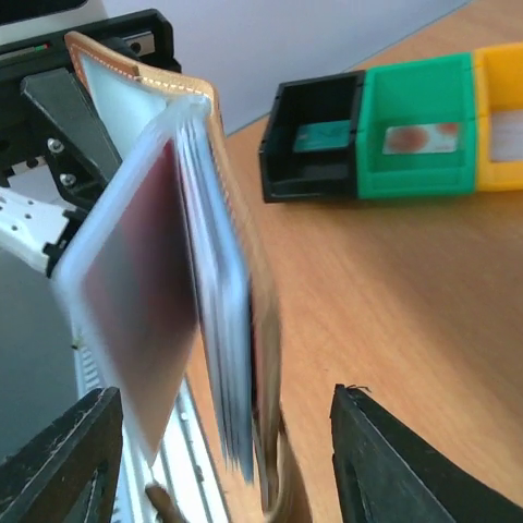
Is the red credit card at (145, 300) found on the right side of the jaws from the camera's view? nope
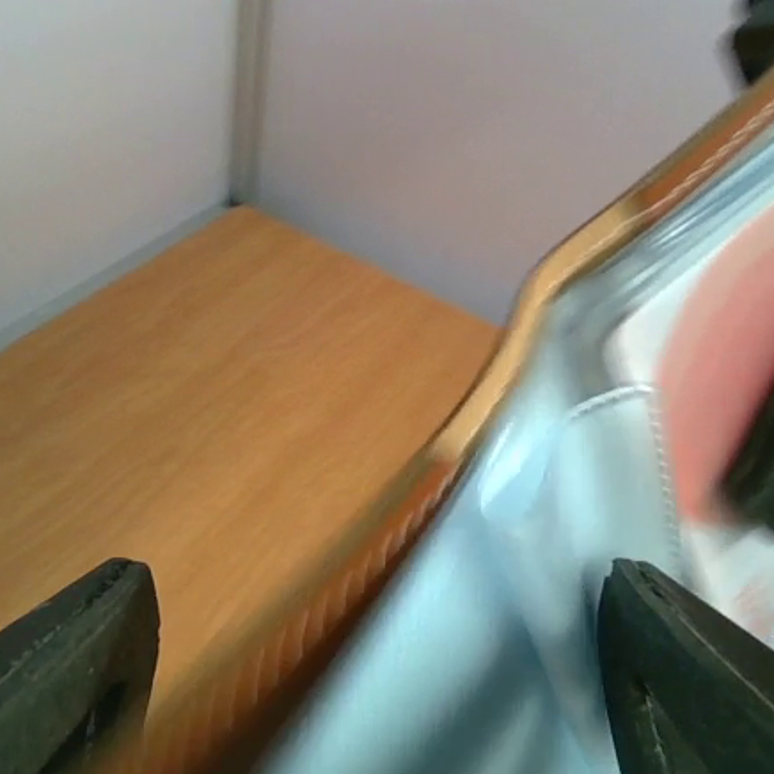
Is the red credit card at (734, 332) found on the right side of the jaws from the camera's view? yep
